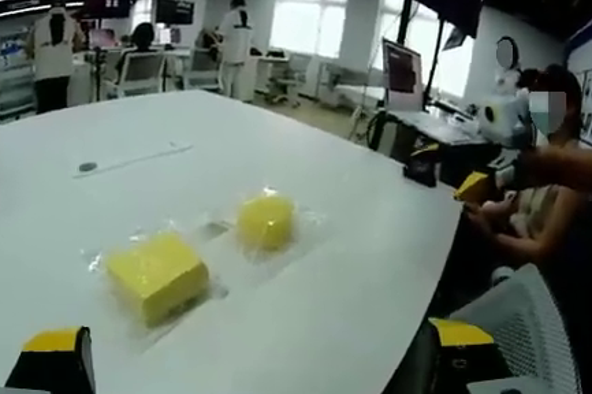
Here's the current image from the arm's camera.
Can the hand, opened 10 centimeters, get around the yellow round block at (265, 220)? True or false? True
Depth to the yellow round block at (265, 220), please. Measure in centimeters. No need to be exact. 37 centimeters
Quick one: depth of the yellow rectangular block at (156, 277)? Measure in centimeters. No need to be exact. 26 centimeters
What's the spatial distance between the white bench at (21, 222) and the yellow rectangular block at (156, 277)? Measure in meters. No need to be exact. 0.28 meters
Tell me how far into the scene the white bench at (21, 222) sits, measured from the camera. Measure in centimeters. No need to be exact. 33 centimeters
